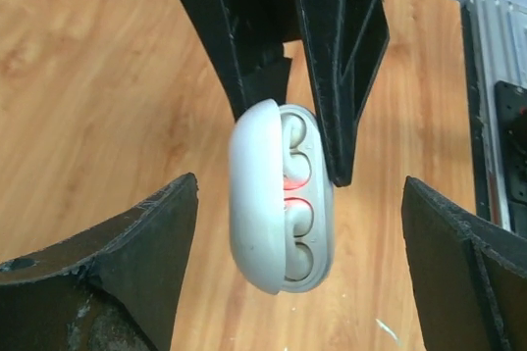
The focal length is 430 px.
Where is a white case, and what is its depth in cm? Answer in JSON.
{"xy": [257, 199], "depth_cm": 12.8}
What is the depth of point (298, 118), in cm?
15.1
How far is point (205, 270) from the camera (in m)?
0.400
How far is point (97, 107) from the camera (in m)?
0.448
